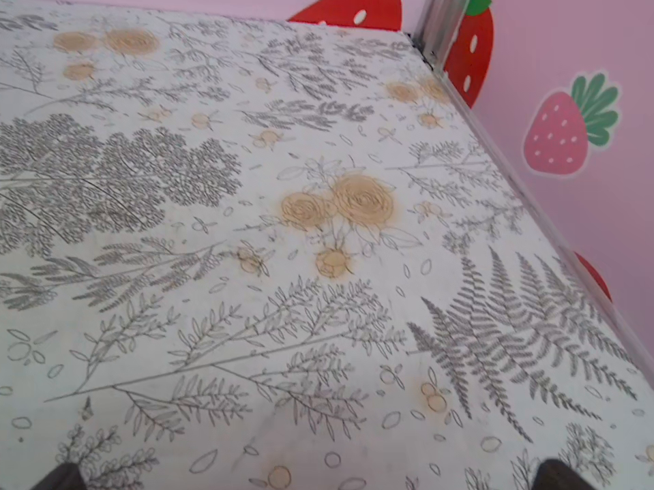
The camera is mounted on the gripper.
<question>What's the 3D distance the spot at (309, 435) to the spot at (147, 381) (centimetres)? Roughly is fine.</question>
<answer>7 centimetres</answer>
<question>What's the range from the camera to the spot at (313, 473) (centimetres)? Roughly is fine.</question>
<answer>18 centimetres</answer>
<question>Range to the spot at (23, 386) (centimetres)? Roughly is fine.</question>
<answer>18 centimetres</answer>
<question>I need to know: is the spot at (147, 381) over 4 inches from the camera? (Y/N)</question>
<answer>Y</answer>
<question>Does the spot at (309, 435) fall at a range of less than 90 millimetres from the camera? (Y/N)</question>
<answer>N</answer>
